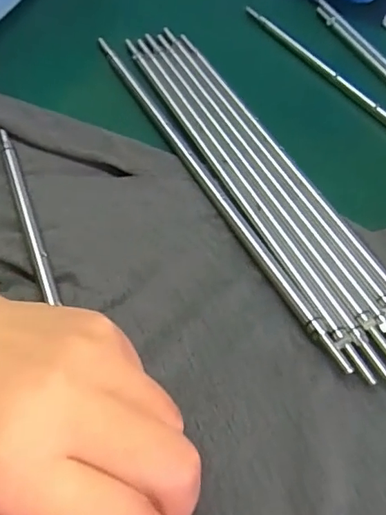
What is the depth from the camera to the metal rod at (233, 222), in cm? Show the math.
Edges: (98, 39), (361, 361)
Physical size across the view ≈ 23.4 cm
Apparent size = √((361 − 98)² + (361 − 39)²) = 416 px
Focal length ≈ 510 px
Depth = focal length × physical size / apparent size = 510 × 23.4 / 416 = 28.7 cm
